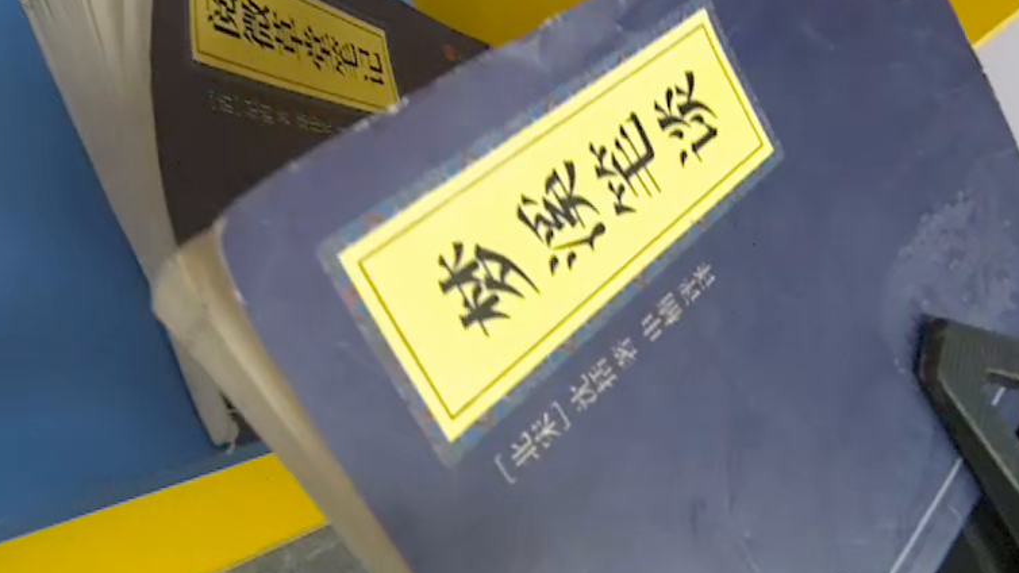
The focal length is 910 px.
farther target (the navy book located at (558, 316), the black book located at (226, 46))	The black book
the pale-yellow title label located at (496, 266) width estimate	2.7 cm
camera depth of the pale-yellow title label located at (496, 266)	12.5 cm
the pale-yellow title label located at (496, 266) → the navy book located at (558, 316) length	1.2 cm
